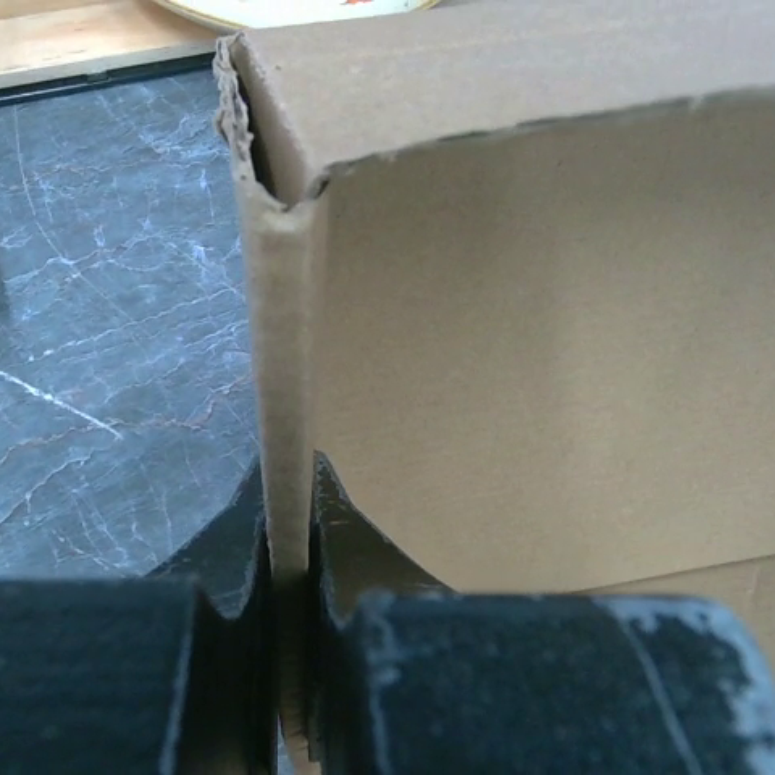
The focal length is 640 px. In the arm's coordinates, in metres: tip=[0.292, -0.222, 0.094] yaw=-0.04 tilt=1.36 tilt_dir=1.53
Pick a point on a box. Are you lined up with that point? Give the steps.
Box: at (525, 213)
Where the gripper would land if lowered vertically: (298, 551)
Offset right in the image ≈ 0.050 m
Offset up in the image ≈ 0.045 m
Image right, in the arm's axes = (cos(yaw), sin(yaw)) = (cos(-0.04), sin(-0.04)) = (0.999, -0.040)
Image up, in the arm's axes = (-sin(yaw), cos(yaw)) = (0.040, 0.999)
Move = offset right · image right + offset up · image up = 0.050 · (0.999, -0.040) + 0.045 · (0.040, 0.999) = (0.052, 0.043) m
Target = tip + move = (0.292, -0.222) + (0.052, 0.043) = (0.344, -0.179) m
Distance to move = √(0.052² + 0.043²) = 0.067 m
Lined up (within 0.02 m)? 0.067 ≥ 0.02, so no
